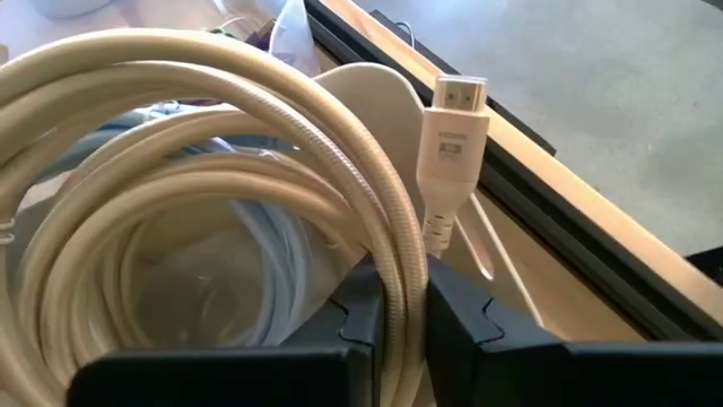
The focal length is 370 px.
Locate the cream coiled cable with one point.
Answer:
[205,148]

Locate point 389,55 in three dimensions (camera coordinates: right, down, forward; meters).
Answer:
(0.013, -0.093, 0.230)

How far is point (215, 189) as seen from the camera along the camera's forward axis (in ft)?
0.352

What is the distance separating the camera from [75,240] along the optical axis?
0.374 feet

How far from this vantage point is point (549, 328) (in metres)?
0.176

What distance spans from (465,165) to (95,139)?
0.378 ft

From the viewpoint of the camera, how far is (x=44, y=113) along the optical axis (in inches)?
3.70

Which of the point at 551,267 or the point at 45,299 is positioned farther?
the point at 551,267

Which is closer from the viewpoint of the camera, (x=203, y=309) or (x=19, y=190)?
(x=19, y=190)

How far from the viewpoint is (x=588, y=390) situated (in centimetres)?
3.7

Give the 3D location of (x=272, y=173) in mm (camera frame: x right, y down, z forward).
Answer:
(-27, -9, 104)

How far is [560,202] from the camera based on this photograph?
0.183 meters

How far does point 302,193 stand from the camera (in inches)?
4.05

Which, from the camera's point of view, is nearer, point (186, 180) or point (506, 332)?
point (506, 332)

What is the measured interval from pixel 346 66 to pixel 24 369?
15.1cm

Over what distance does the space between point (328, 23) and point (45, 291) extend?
0.686 feet

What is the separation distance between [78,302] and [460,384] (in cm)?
12.9

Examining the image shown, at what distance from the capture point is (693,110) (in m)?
1.068
